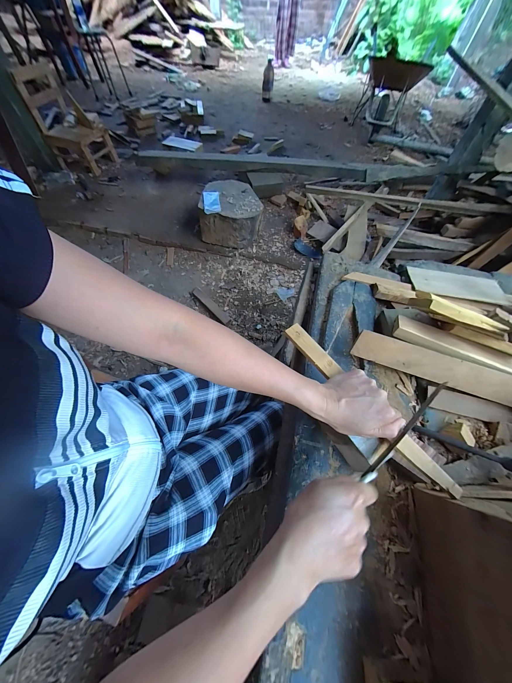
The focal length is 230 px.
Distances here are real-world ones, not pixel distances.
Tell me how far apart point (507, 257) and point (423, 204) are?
1.551 feet

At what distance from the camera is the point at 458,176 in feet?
4.152

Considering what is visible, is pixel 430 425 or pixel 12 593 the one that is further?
pixel 430 425

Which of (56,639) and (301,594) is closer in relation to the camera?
(301,594)

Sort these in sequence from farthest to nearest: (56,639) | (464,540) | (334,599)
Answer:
(56,639) > (334,599) > (464,540)

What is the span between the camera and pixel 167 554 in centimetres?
34.9

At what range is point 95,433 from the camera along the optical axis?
21.2 cm

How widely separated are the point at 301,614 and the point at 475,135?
6.375 ft

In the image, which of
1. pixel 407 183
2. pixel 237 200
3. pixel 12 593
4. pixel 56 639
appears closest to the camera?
pixel 12 593

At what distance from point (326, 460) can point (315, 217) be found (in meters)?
1.717

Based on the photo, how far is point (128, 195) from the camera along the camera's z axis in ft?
5.533

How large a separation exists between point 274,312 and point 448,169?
128.4 centimetres

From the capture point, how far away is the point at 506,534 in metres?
0.218

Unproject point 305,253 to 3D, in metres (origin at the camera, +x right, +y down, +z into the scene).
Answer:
(0.314, -0.559, 1.453)

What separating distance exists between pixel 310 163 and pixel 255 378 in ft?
6.654

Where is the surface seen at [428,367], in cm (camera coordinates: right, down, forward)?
(31.1, 4.6, 41.3)

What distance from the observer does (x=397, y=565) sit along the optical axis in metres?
0.310

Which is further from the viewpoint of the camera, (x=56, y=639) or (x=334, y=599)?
(x=56, y=639)

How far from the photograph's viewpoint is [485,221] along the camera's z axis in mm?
1184

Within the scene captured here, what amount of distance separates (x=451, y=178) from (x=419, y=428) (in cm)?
162.8

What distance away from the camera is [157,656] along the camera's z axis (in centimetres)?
18.4

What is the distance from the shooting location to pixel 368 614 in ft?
0.943

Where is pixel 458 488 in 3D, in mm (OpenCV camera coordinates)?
(261, 190, 295)
